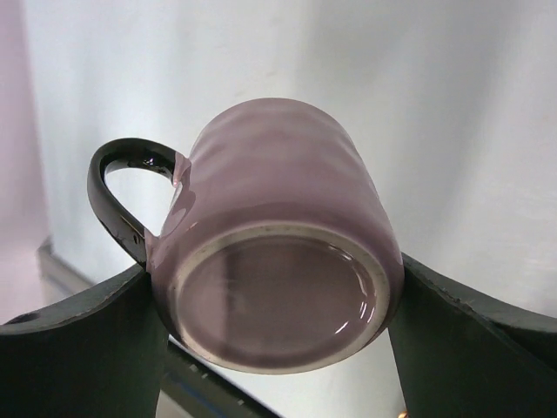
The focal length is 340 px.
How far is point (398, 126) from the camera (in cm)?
29.9
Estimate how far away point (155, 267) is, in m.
0.10
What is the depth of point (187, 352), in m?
0.58
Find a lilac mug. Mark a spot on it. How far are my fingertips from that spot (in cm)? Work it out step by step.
Where the fingertips would meet: pixel (279, 250), depth: about 14.9 cm
Lilac mug: pixel (273, 263), depth: about 9.5 cm
Forward = object depth - fingertip depth = 9.5 - 14.9 = -5.4 cm
Right of the fingertips: about -0.1 cm
Down from the fingertips: about -0.2 cm
Straight-line distance = sqrt(forward^2 + right^2 + down^2) = sqrt((-5.4)^2 + (-0.1)^2 + (-0.2)^2) = 5.4 cm
